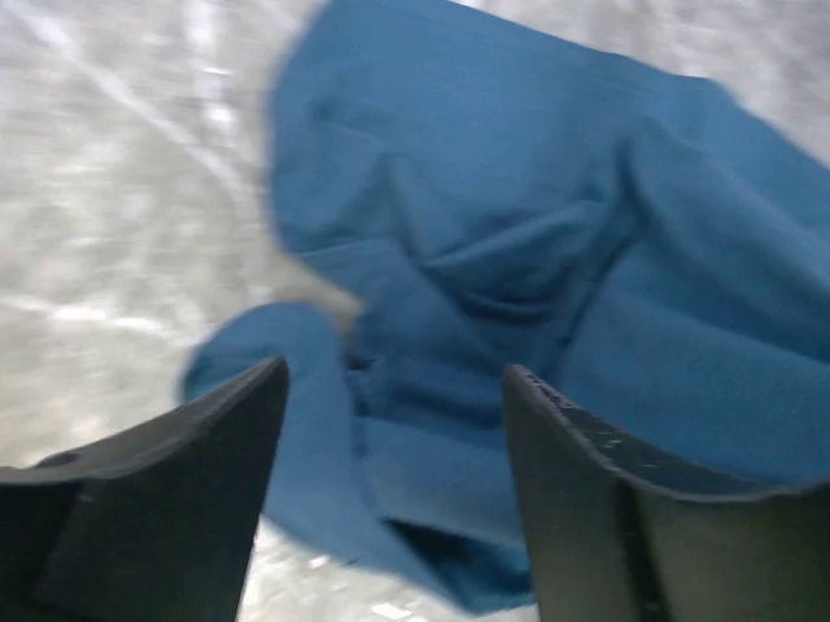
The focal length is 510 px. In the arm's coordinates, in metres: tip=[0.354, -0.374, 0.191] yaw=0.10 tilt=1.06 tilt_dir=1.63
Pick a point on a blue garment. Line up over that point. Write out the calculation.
Blue garment: pixel (589, 246)
Where the gripper would land: (384, 390)
Gap right in the picture ~ 0.113 m
Gap up in the picture ~ 0.080 m
Picture right, in the arm's axes = (cos(yaw), sin(yaw)) = (cos(0.10), sin(0.10)) = (0.995, 0.100)
Picture up, in the arm's axes = (-sin(yaw), cos(yaw)) = (-0.100, 0.995)
Move = gap right * picture right + gap up * picture up = 0.113 * (0.995, 0.100) + 0.080 * (-0.100, 0.995) = (0.104, 0.091) m
New position = tip + move = (0.354, -0.374) + (0.104, 0.091) = (0.458, -0.283) m
Length of the move = sqrt(0.104**2 + 0.091**2) = 0.138 m
Lined up before the move (within 0.02 m)? 0.138 >= 0.02, so no
